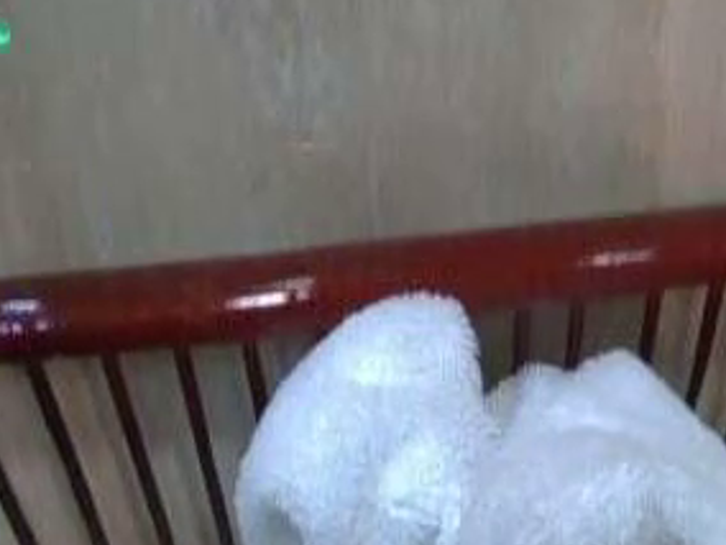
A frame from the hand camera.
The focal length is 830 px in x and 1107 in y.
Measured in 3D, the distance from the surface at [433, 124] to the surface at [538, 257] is 0.036 m.
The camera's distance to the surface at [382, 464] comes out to 0.190 m.
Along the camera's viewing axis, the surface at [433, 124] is 0.209 m out.
